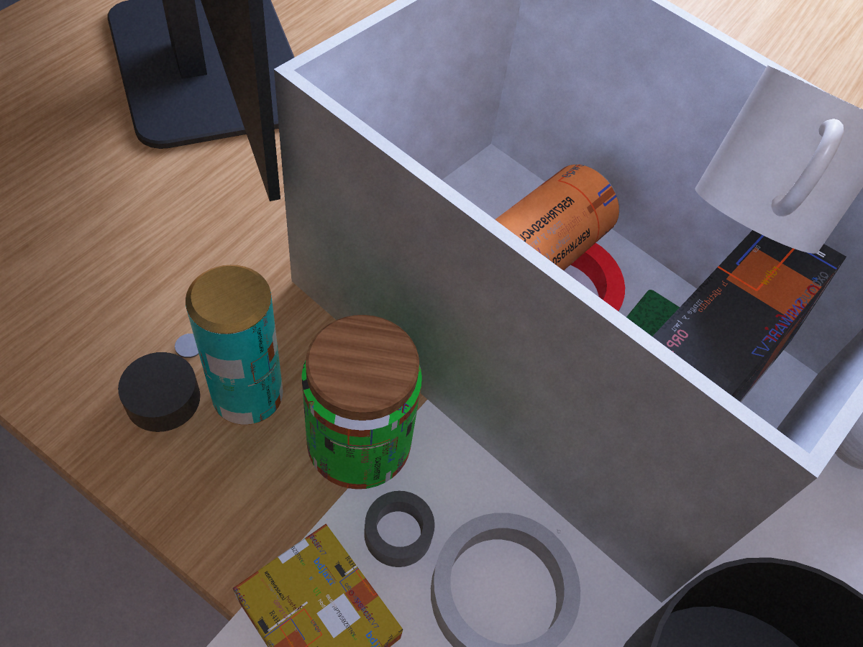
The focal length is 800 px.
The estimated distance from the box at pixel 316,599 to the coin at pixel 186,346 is 23.3 cm.
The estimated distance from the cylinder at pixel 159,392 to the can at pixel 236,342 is 11.7 cm.
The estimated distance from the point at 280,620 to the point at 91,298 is 31.2 cm.
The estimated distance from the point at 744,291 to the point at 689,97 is 16.4 cm.
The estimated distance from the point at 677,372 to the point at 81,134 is 60.3 cm.
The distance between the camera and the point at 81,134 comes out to 75.0 cm.
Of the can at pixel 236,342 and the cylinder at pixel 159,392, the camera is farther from the cylinder.
